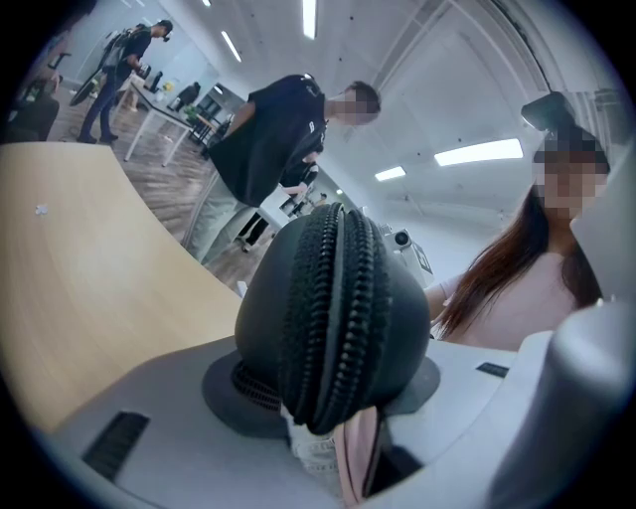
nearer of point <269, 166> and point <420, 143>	point <269, 166>
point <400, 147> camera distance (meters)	2.28
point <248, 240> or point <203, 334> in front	point <203, 334>
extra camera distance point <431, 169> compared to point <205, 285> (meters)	1.79
